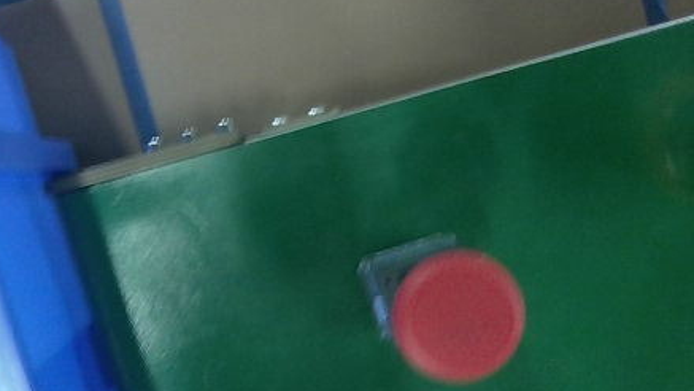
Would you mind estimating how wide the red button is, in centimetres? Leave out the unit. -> 4.2
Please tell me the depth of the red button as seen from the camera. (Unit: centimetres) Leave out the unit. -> 23.7
